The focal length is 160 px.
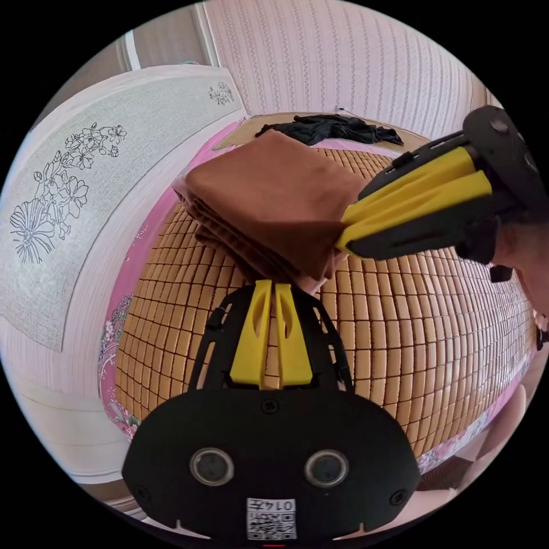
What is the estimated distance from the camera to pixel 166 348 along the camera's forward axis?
20.3cm

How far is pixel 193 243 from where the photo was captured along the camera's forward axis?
0.935 ft

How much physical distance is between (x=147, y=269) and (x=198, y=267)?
0.467ft

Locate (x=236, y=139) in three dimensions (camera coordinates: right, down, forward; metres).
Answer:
(-0.200, -0.708, 0.607)

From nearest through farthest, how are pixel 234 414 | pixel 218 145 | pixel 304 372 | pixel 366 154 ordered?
1. pixel 234 414
2. pixel 304 372
3. pixel 366 154
4. pixel 218 145

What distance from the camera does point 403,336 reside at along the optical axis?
0.563 feet

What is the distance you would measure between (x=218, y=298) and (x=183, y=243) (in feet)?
0.510

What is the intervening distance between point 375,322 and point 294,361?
0.575ft

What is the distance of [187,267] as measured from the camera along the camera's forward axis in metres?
0.265

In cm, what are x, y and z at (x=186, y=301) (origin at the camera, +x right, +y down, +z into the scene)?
(-14.5, 3.4, 23.4)

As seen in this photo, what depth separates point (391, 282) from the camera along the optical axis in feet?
0.685

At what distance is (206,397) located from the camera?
0.047 meters

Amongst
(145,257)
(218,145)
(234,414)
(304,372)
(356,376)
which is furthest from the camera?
(218,145)

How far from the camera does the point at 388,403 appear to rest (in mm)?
137

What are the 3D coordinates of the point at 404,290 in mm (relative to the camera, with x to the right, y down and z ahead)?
(196, 16, 199)

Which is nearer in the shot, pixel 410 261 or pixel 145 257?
pixel 410 261

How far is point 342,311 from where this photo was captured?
20.1 cm

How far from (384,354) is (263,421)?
19.8cm

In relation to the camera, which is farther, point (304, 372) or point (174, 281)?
point (174, 281)

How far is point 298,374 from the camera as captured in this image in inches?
2.42

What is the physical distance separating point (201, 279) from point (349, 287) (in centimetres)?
22.9

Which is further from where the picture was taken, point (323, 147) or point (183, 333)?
point (323, 147)
